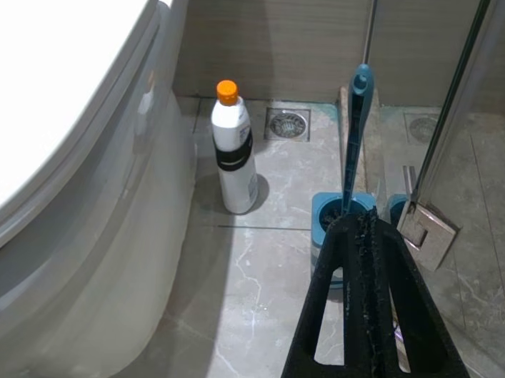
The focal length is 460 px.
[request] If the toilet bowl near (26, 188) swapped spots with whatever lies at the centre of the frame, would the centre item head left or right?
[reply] left
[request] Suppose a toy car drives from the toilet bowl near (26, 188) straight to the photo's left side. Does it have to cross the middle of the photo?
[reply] no
